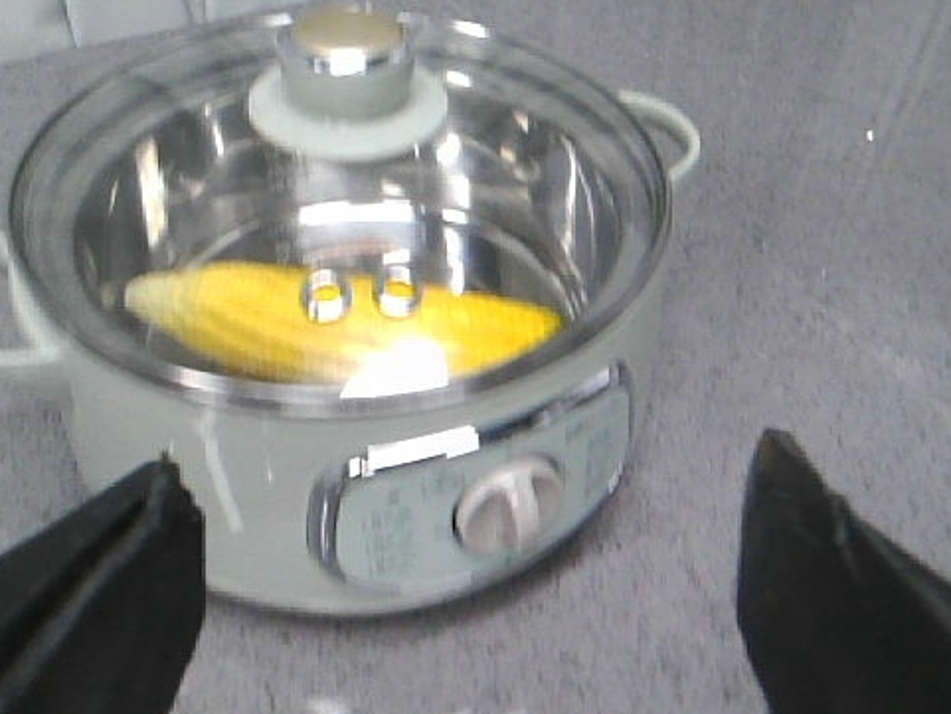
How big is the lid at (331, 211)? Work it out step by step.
True span ~ 22.7 cm
Edge pixels: (10, 235), (665, 188)
Apparent span = sqrt((665 - 10)**2 + (235 - 188)**2) = 657 px
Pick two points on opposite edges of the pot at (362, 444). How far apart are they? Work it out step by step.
True span ~ 25.6 cm
Edge pixels: (115, 75), (612, 488)
Apparent span = sqrt((612 - 115)**2 + (488 - 75)**2) = 646 px
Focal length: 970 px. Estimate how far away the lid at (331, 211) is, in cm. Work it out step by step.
Depth = focal length * true span / apparent span = 970 * 22.7 / 657 = 33.5 cm
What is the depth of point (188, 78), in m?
0.411
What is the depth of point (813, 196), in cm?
59.1
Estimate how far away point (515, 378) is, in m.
0.295
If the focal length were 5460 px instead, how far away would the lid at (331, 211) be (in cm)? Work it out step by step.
Depth = focal length * true span / apparent span = 5460 * 22.7 / 657 = 188.6 cm
